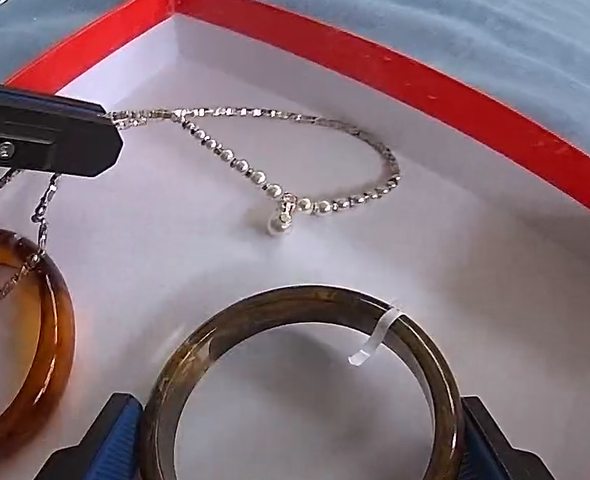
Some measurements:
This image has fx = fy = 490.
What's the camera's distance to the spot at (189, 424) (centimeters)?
Looks like 11.3 cm.
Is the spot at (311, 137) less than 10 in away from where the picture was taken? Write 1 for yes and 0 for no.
1
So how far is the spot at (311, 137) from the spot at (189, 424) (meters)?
Around 0.103 m.
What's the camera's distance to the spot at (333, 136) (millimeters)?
Depth: 168 mm.
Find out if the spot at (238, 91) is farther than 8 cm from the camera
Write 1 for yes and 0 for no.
1
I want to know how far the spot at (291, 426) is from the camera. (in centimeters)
Around 11.3 cm.
